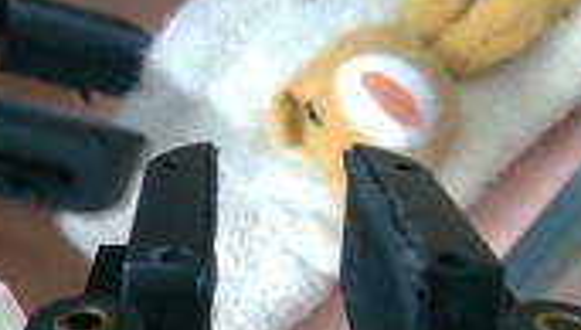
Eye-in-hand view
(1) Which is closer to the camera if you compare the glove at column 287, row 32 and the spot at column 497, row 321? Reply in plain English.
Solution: The spot at column 497, row 321 is closest.
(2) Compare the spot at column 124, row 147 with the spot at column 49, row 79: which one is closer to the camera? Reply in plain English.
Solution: The spot at column 124, row 147 is nearer.
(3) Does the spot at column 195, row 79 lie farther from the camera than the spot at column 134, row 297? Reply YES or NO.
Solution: YES
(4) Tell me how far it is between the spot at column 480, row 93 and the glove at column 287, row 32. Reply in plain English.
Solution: It comes to 5.3 centimeters.
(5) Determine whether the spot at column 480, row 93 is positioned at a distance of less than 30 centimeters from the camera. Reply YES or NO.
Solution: YES
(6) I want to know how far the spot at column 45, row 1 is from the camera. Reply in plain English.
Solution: About 19.9 centimeters from the camera.
